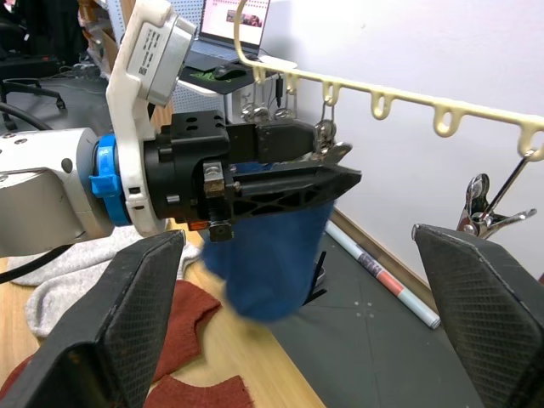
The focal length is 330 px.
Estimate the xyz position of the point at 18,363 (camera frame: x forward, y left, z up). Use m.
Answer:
(0.298, 0.231, -0.146)

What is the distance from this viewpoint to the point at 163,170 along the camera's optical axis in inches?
6.42

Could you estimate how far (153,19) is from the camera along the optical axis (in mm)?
140

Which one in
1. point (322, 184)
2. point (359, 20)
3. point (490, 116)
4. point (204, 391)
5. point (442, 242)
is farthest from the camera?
point (359, 20)

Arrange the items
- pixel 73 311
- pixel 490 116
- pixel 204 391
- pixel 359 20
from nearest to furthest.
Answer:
pixel 73 311 → pixel 490 116 → pixel 204 391 → pixel 359 20

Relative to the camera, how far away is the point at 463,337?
80 mm

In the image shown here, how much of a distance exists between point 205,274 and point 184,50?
0.292m

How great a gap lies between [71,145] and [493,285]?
0.173m

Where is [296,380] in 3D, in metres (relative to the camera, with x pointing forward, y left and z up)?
(0.304, -0.022, -0.164)

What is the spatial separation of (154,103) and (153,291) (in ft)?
0.354

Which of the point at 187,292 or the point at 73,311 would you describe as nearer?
the point at 73,311

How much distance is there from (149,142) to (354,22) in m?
1.019

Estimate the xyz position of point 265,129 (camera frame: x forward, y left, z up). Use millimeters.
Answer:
(205, 4, 45)

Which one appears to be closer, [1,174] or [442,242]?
[442,242]

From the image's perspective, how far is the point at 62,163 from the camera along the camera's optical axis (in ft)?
0.498

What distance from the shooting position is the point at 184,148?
162 mm

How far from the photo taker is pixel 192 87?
0.974m

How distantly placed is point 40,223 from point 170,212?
60 millimetres

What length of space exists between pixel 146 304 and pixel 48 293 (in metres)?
0.356

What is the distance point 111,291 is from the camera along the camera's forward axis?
67 mm

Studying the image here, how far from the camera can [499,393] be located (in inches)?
2.66

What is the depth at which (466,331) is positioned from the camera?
0.078m

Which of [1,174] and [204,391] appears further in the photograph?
[204,391]
